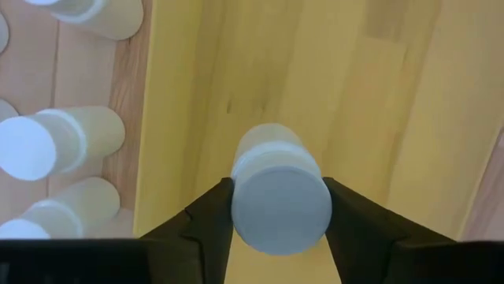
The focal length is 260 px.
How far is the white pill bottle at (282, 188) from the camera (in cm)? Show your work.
Actual span ≈ 3.2 cm
Opposite edges: (234, 190), (327, 188)
Span in the image = √((327 − 234)² + (190 − 188)²) = 93 px
Depth = focal length × actual span / span in the image = 260 × 3.2 / 93 = 8.9 cm
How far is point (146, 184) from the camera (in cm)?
14.7
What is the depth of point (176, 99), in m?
0.17
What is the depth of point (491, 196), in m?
0.21
